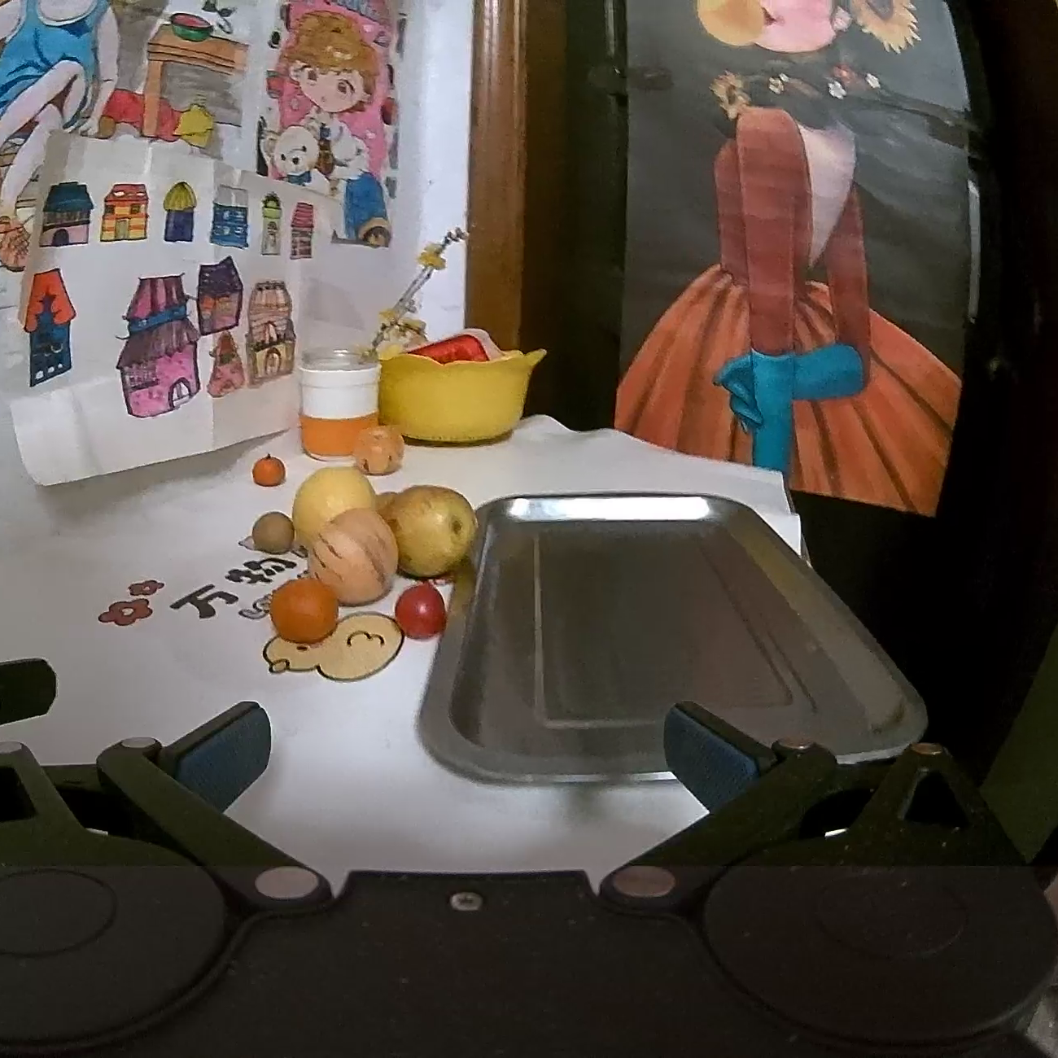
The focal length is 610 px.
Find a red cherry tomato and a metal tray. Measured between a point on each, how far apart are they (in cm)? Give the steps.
Red cherry tomato: pixel (421, 608), depth ≈ 28.4 cm
Metal tray: pixel (592, 611), depth ≈ 31.3 cm
Gap across the image ≈ 8.7 cm
Depth gap = 31.3 - 28.4 = 2.9 cm
Straight-line distance = sqrt(gap across the image^2 + depth gap^2) = sqrt(8.7^2 + 2.9^2) = 9.2 cm
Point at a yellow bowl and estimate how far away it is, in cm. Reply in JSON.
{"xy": [461, 402], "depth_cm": 61.5}
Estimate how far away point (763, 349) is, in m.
0.829
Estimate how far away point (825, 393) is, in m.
0.814
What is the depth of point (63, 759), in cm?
18.7
